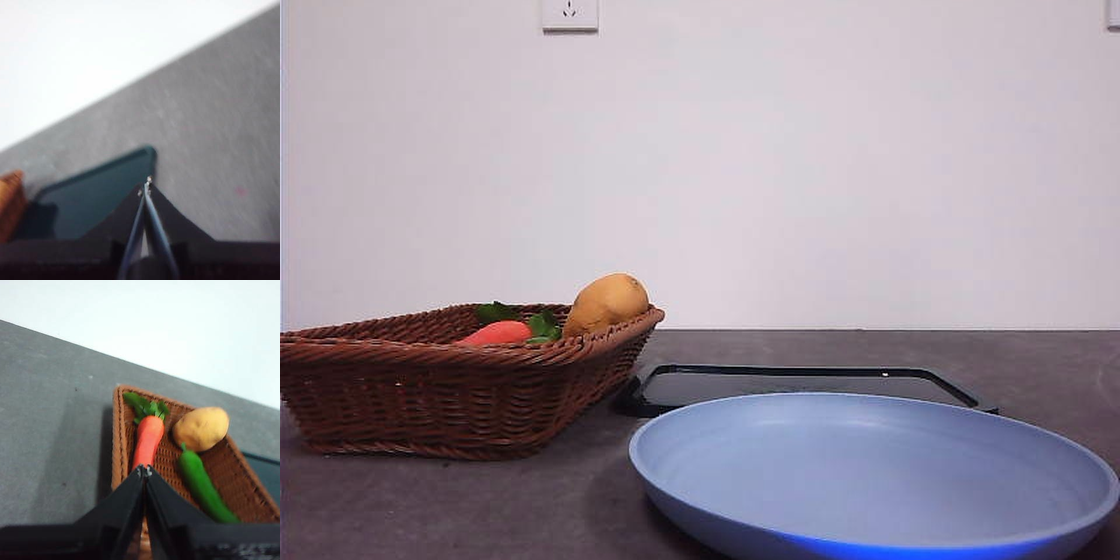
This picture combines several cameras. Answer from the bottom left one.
Give me the side offset to the pepper at (204, 484), measured from the fingertips. A rough figure will do. 0.07 m to the right.
left/right distance from the fingertips to the potato at (201, 429)
A rough figure will do. 0.08 m to the right.
Quick sanity check: is the carrot at (149, 440) closer than 0.4 m to the end effector tips? Yes.
